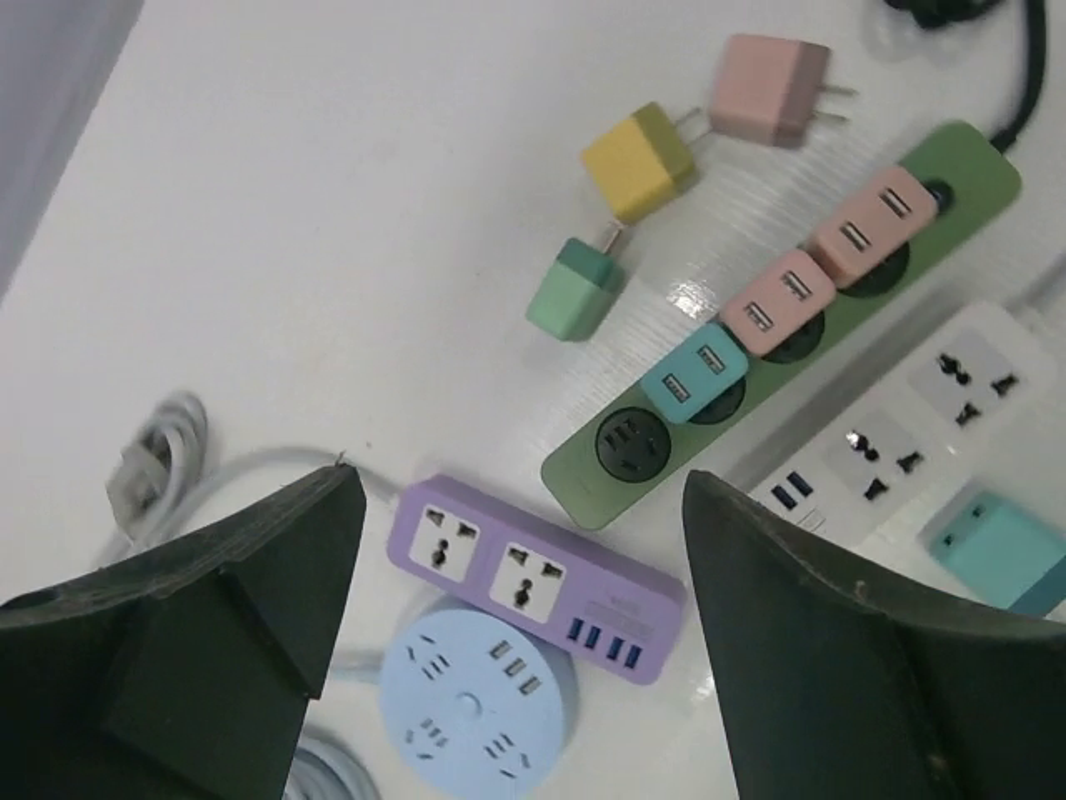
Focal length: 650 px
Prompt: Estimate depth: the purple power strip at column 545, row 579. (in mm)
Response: 332

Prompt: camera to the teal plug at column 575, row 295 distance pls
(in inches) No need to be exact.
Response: 12

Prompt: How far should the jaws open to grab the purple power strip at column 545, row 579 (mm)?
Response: 55

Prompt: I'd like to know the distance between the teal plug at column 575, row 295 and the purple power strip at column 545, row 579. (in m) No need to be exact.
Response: 0.14

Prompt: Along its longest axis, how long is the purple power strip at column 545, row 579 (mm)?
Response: 158

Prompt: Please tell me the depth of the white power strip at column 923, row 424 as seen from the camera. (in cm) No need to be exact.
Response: 28

